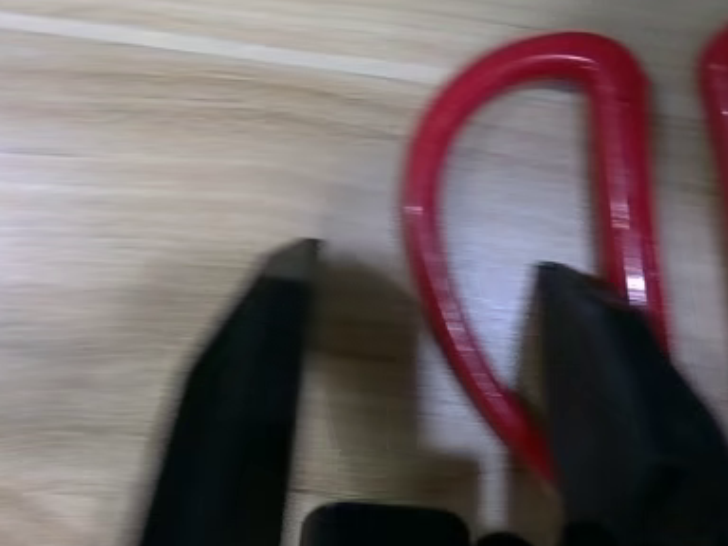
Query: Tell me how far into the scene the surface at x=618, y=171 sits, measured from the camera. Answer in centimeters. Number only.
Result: 12.1
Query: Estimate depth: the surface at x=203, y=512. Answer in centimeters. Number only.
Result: 7.3
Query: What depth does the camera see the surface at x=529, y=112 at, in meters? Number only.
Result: 0.129
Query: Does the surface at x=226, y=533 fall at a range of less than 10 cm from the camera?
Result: Yes.
